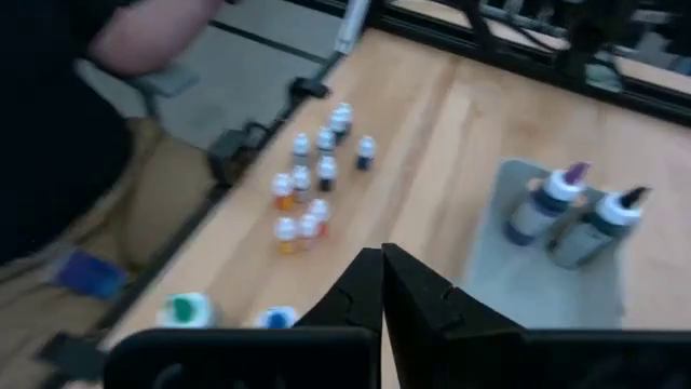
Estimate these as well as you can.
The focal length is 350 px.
the bottle at pixel (543, 205) width (real)	30 millimeters.
